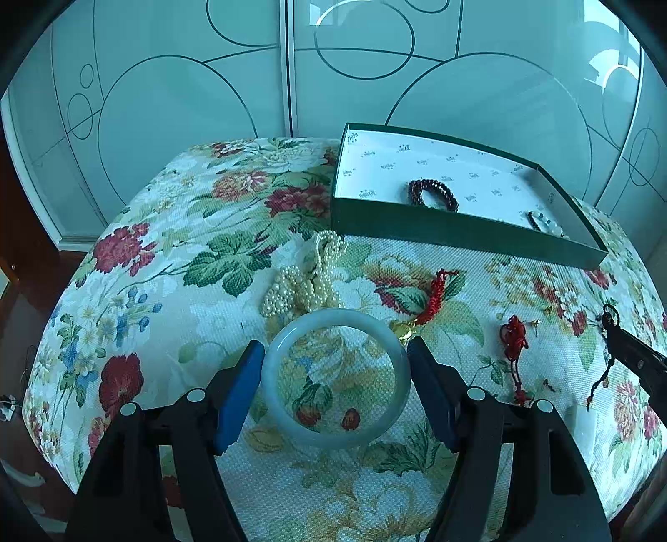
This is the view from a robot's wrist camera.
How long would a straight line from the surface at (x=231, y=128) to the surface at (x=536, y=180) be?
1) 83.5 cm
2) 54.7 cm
2
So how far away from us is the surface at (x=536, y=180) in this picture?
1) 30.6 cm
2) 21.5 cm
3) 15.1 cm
1
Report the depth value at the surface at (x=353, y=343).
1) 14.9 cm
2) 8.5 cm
1
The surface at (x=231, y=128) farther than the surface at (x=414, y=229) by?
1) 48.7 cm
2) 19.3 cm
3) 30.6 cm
2
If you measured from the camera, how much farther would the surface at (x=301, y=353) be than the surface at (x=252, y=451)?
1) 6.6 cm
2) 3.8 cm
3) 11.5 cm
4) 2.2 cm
2
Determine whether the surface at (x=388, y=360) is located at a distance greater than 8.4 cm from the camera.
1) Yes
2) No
1
